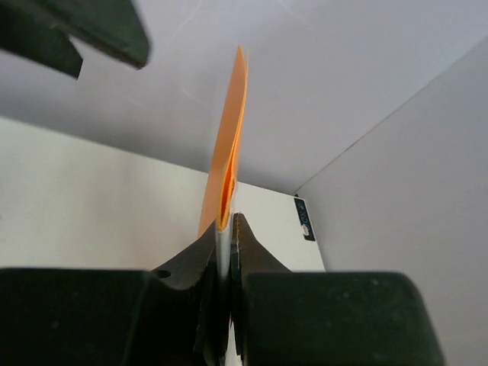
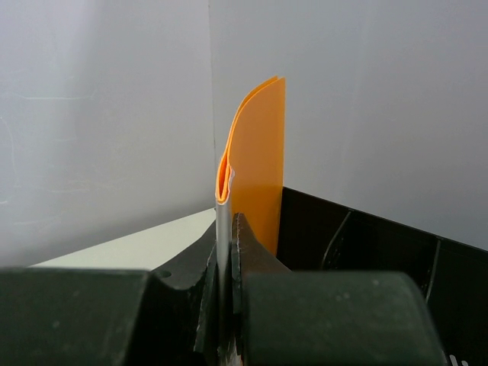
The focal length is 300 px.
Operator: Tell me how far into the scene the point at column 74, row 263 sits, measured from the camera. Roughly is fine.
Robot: The point at column 74, row 263 sits 62 centimetres from the camera.
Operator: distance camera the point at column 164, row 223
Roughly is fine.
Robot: From where the picture was taken, the point at column 164, row 223 is about 75 centimetres away.
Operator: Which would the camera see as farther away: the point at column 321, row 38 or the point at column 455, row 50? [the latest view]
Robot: Comparing the point at column 321, row 38 with the point at column 455, row 50, the object at greater depth is the point at column 321, row 38.
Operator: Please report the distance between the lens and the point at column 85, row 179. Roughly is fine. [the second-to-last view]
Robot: The range from the camera to the point at column 85, row 179 is 43 centimetres.
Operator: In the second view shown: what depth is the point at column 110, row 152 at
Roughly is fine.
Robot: Looking through the camera, the point at column 110, row 152 is about 64 centimetres away.
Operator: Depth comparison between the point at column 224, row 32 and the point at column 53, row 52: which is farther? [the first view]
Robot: Comparing the point at column 224, row 32 with the point at column 53, row 52, the object at greater depth is the point at column 224, row 32.
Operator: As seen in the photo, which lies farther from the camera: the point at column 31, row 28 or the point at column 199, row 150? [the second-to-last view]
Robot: From the camera's viewpoint, the farther of the point at column 31, row 28 and the point at column 199, row 150 is the point at column 199, row 150.
